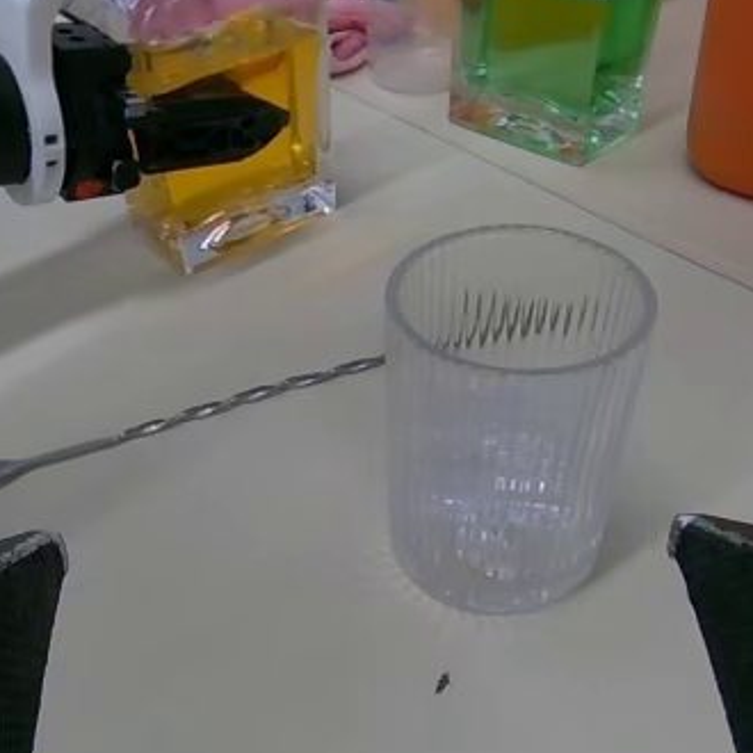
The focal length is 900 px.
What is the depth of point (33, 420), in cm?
34.7
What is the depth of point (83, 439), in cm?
33.8
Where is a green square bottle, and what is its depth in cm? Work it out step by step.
Location: (555, 28)
Edge pixels: (460, 42), (644, 59)
Span in pixels = sqrt((644 - 460)**2 + (59 - 42)**2) = 185 px
Real span ~ 9.2 cm
Distance from the camera = focal length * real span / span in pixels = 900 * 9.2 / 185 = 44.8 cm
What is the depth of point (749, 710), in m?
0.089
